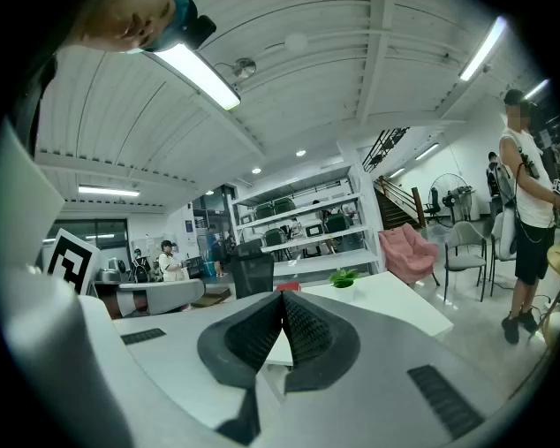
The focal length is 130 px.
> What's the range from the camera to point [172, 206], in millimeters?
3494
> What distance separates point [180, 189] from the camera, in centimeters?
294.4
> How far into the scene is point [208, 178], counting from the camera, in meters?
2.932
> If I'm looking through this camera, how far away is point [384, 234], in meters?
1.681
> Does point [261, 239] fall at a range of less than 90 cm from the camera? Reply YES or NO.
NO
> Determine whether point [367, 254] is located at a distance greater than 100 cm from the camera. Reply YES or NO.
YES
